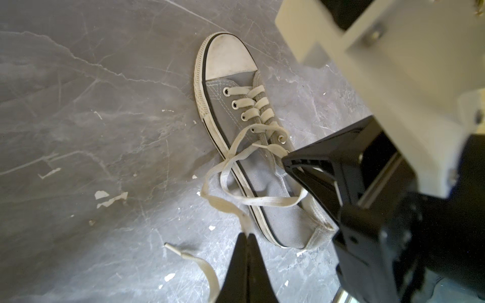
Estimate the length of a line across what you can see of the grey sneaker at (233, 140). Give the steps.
Actual size ≈ 21.9 cm
Opposite edges: (196, 61), (283, 247)
Apparent size = √((283 - 196)² + (247 - 61)²) = 205 px
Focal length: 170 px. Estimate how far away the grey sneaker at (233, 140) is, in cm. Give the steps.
Depth = focal length · actual size / apparent size = 170 · 21.9 / 205 = 18.2 cm
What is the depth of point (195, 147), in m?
0.197
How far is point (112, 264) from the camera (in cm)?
14.5
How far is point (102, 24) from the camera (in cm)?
17.7
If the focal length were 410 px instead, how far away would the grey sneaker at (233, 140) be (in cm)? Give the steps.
Depth = focal length · actual size / apparent size = 410 · 21.9 / 205 = 43.8 cm
